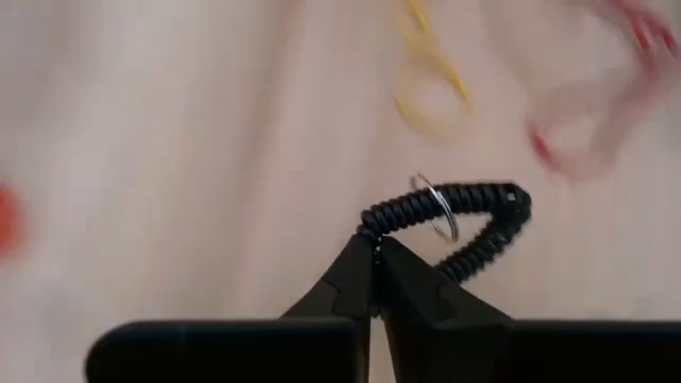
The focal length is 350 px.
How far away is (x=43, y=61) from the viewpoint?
17.4 cm

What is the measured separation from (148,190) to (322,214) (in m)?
0.08

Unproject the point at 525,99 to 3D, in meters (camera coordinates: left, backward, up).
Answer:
(-0.083, -0.157, 0.044)

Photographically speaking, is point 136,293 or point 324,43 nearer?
point 136,293

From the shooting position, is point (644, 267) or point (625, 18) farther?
point (625, 18)

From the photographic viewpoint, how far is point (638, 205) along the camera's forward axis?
0.473 ft

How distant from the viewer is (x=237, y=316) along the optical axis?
143 millimetres

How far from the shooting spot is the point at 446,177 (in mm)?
151

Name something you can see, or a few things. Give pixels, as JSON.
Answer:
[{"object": "black coil band", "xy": [468, 218]}]

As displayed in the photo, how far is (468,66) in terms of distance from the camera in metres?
0.16

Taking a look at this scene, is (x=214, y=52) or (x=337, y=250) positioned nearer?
(x=337, y=250)

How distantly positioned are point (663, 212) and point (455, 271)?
10.5 centimetres

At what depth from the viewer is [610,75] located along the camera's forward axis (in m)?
0.16

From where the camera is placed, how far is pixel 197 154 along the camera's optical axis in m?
0.16

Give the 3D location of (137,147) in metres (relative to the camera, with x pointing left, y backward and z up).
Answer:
(0.097, -0.161, 0.022)

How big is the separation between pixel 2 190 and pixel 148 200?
0.07m

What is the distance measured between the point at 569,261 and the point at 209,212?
0.15 meters

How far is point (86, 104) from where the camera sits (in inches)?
6.59
